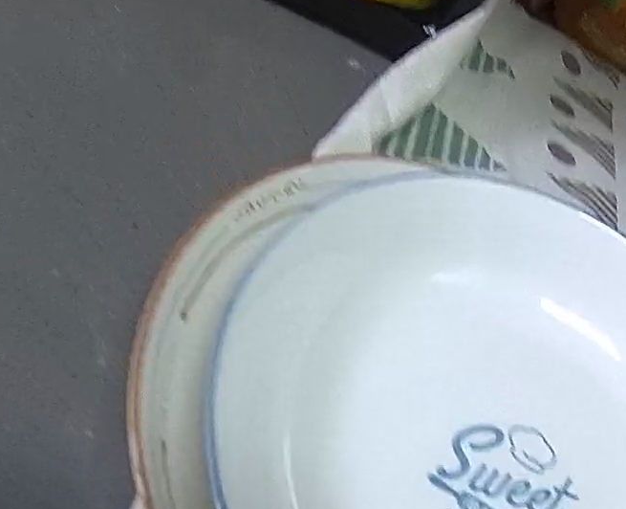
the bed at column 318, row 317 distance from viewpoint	not found
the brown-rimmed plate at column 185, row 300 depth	7 in
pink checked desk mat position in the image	can't see any pink checked desk mat
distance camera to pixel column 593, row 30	17 in
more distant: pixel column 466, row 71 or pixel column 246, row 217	pixel column 466, row 71
